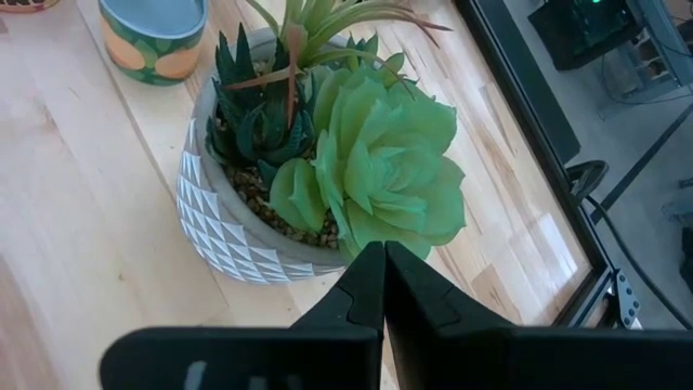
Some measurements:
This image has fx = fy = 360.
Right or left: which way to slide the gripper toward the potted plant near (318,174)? Left
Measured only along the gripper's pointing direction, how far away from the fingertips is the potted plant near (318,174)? 29 mm
